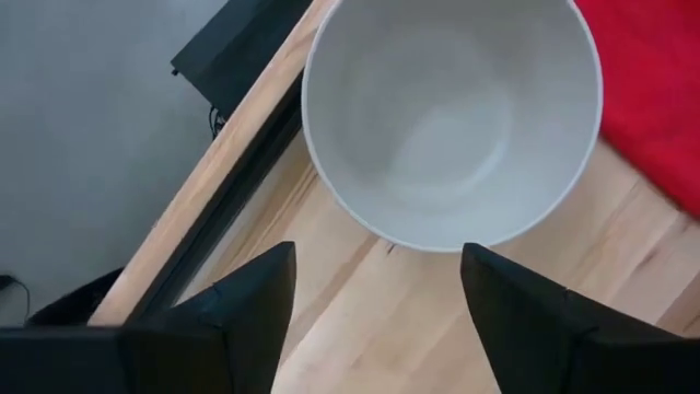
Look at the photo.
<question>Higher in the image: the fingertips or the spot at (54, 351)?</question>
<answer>The fingertips.</answer>
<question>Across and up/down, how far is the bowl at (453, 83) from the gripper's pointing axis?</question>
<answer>6.3 cm right, then 4.7 cm up.</answer>
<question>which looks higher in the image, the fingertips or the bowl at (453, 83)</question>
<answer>The bowl at (453, 83).</answer>
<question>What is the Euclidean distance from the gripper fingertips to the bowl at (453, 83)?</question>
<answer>19.3 cm.</answer>
